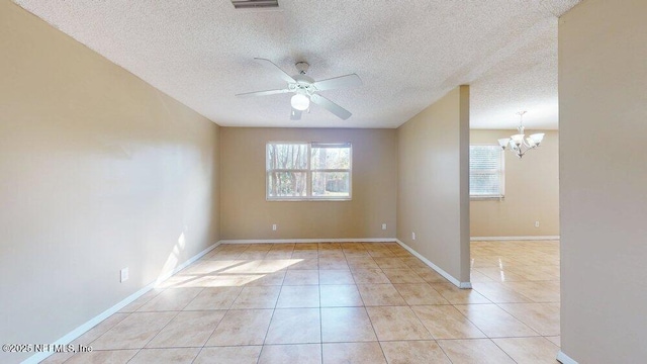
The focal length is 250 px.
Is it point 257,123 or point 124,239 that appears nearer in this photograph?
point 124,239

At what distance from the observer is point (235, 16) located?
69.2 inches

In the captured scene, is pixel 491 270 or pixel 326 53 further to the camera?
pixel 491 270

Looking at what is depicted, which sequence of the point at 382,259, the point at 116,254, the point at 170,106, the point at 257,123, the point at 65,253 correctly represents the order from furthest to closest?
the point at 257,123, the point at 382,259, the point at 170,106, the point at 116,254, the point at 65,253

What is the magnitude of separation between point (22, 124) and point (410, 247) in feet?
16.2

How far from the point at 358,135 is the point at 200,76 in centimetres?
341

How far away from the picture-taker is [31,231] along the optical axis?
5.66ft

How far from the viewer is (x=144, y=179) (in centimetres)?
287

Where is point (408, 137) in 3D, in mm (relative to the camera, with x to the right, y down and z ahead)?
(1644, -866, 4723)

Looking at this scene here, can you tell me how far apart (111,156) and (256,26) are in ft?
6.25

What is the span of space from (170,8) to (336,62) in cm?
138

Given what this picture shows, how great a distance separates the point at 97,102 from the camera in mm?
2273

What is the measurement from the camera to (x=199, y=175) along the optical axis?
4.32 m

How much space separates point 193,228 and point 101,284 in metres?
1.82

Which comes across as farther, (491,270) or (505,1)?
(491,270)

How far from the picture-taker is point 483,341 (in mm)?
2021

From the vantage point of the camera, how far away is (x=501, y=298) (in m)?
2.75

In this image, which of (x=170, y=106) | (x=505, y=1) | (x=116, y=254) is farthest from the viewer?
(x=170, y=106)

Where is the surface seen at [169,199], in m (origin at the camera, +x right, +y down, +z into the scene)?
(-2.13, 0.24, 3.40)

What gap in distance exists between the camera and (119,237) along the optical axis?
248 centimetres

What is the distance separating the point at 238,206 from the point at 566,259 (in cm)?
499

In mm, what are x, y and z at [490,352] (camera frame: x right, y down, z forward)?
(1289, 1312, 1891)

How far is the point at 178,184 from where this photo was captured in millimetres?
3631
